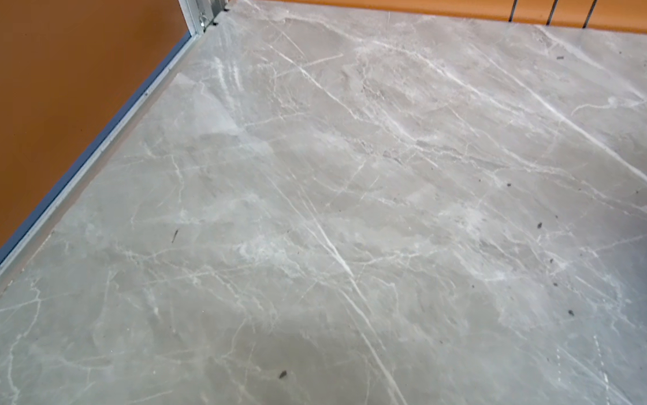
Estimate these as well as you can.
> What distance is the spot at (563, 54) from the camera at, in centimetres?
32.6 cm, roughly.
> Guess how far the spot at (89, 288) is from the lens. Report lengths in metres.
0.223 m.
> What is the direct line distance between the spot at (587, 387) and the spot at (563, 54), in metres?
It comes to 0.272 m.
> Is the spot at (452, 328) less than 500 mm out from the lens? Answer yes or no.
Yes
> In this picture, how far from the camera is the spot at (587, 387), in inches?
It's roughly 6.5 in from the lens.
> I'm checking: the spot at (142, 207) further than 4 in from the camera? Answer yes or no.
Yes
